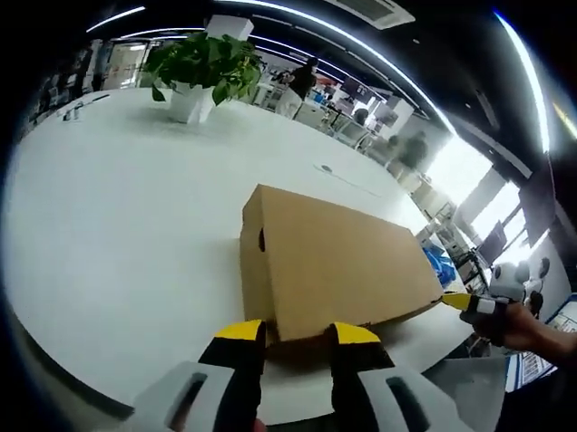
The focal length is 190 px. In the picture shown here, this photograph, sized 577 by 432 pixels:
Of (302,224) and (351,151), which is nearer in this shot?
(302,224)

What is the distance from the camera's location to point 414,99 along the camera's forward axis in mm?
3623

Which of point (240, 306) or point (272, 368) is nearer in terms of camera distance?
point (272, 368)

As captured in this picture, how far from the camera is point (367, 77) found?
4.387 m

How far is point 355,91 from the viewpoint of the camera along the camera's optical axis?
256.6 cm

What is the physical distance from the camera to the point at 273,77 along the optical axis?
412.0 centimetres

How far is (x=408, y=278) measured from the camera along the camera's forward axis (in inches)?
7.44

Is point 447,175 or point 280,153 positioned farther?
point 447,175

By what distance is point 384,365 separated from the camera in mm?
53

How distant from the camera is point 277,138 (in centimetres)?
63.7

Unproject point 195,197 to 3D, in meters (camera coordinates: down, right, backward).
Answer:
(-0.031, -0.147, -0.278)

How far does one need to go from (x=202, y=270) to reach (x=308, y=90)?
2.798m

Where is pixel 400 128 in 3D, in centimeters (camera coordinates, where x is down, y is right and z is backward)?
(-263.6, 315.4, -440.8)

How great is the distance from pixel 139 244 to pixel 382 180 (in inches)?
38.88

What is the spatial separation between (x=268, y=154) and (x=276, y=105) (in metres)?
2.506

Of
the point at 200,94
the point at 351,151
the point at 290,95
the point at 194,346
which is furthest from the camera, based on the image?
the point at 290,95

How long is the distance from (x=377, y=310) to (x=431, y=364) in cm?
27.9

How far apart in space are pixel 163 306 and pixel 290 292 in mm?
139

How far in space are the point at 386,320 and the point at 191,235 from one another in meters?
0.242

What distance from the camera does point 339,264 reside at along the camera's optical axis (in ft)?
0.505

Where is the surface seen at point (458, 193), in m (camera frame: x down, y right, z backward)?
(-0.647, 3.836, -3.049)

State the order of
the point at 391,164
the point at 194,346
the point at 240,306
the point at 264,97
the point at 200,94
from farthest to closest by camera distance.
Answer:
1. the point at 391,164
2. the point at 264,97
3. the point at 200,94
4. the point at 240,306
5. the point at 194,346

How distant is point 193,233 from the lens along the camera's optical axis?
23.1 cm
